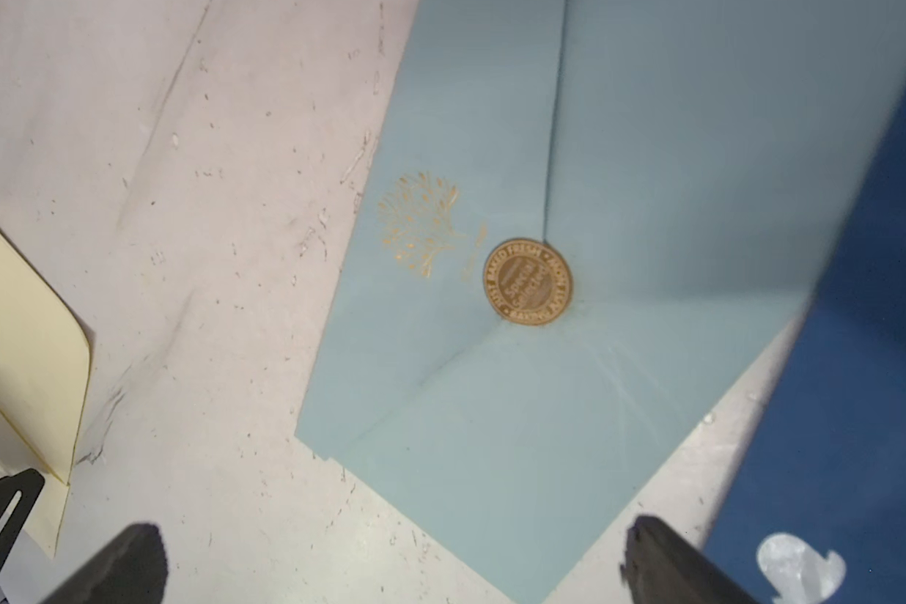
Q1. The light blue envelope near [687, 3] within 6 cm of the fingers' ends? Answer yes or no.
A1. no

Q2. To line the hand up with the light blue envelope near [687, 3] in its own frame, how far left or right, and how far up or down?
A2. 6.3 cm to the right, then 8.8 cm up

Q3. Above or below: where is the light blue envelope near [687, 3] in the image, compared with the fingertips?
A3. above

